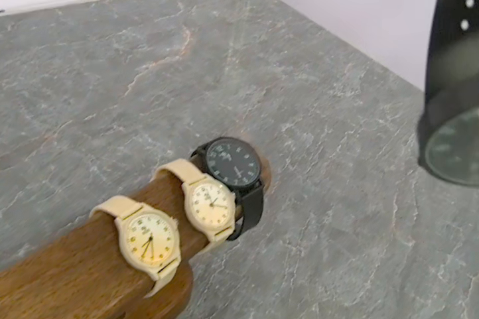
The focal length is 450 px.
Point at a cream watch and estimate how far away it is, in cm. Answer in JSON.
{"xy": [145, 228], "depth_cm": 24.5}
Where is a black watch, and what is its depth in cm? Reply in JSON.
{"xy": [225, 156], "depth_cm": 30.3}
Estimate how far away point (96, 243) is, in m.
0.238
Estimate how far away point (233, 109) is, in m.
0.503
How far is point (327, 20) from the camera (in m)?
0.773
